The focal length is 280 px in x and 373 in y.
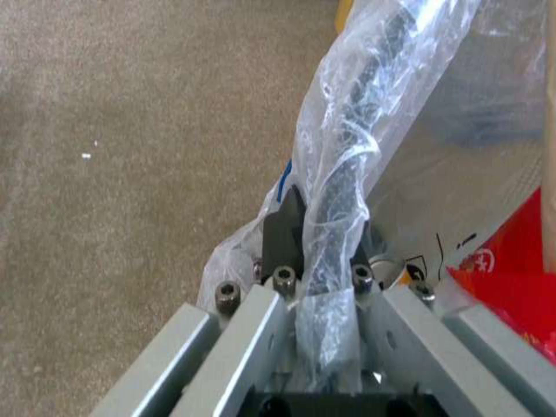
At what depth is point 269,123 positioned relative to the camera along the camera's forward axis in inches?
20.34

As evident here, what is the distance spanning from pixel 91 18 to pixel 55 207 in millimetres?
333

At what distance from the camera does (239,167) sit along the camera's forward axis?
18.18 inches

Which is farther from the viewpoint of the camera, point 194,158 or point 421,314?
point 194,158

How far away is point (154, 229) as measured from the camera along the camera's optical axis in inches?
15.40

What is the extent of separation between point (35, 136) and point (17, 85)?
0.313ft

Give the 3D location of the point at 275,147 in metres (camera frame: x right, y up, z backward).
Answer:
(-0.002, 0.081, -0.495)

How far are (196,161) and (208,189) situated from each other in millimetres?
46

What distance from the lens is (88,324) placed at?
1.079 feet

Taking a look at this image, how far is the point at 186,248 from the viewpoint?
0.388 metres

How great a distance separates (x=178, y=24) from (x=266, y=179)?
34.4cm

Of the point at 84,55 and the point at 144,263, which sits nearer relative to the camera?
the point at 144,263

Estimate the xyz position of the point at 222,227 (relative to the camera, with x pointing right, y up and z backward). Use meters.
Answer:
(-0.078, -0.019, -0.410)

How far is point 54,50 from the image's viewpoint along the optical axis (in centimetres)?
50.1

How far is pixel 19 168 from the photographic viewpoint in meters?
0.395

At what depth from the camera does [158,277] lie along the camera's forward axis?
365 mm

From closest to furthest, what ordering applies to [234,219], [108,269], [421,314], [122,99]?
[421,314] → [108,269] → [234,219] → [122,99]

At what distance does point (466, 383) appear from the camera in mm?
64

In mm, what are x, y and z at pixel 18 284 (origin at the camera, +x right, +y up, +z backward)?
(-308, -67, -334)

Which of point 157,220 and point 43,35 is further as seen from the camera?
point 43,35

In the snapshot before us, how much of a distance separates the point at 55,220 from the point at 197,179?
0.622 ft

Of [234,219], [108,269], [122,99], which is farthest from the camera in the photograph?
[122,99]
